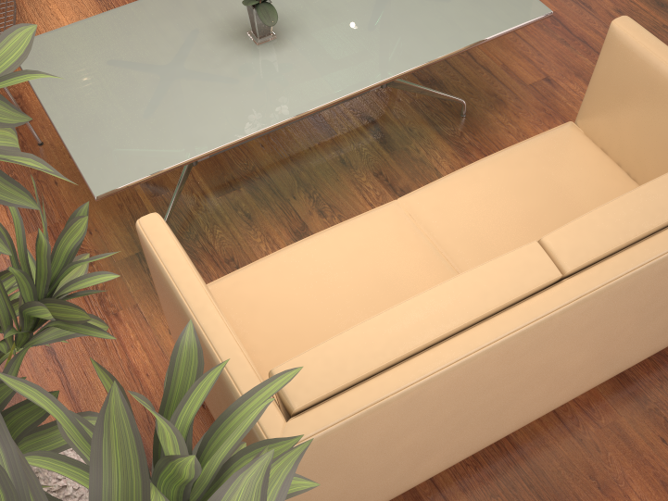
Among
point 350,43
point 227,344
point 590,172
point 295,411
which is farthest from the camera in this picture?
point 350,43

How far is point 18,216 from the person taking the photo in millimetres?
1648

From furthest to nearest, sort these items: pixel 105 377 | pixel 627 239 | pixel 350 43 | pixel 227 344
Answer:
pixel 350 43
pixel 627 239
pixel 227 344
pixel 105 377

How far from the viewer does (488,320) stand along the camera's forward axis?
6.74 ft

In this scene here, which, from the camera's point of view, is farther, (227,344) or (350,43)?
(350,43)

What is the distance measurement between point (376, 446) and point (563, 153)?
143cm

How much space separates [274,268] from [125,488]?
1886 mm

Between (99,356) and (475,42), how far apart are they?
1816 millimetres

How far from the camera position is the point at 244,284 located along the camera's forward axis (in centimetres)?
263

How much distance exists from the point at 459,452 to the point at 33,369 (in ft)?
5.16

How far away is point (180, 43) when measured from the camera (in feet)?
10.5

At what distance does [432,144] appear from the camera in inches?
143

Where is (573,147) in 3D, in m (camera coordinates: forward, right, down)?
(3.00, 0.85, -0.36)

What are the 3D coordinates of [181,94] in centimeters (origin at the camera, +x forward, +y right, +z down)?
(302, -55, -55)

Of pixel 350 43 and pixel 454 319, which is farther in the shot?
pixel 350 43

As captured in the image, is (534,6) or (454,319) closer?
(454,319)

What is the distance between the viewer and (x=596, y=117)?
3.00 meters

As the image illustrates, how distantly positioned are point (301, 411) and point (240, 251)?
4.72 feet

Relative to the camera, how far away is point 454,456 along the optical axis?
2.40m

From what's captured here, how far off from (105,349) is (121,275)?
1.15 ft

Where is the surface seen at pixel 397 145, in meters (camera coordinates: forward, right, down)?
(3.64, 0.27, -0.45)

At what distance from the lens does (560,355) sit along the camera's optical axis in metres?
2.27

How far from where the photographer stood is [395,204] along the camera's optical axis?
2863 mm
